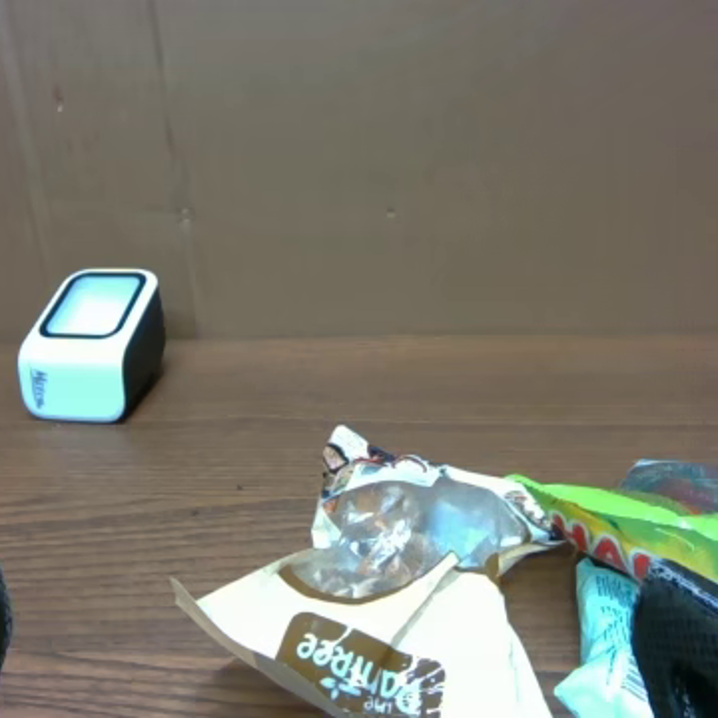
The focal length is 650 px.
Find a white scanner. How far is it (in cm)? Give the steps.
Location: (90, 344)
Endpoints: (20, 347), (164, 347)
Apparent span = 164 − 20 = 144 px
Real span ≈ 11.5 cm
Depth = focal length × real span ÷ apparent span = 650 × 11.5 ÷ 144 = 51.9 cm
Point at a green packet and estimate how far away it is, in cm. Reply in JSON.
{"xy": [703, 535], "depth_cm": 26.6}
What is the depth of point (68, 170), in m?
0.61
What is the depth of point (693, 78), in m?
0.52
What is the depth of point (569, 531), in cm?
33.1
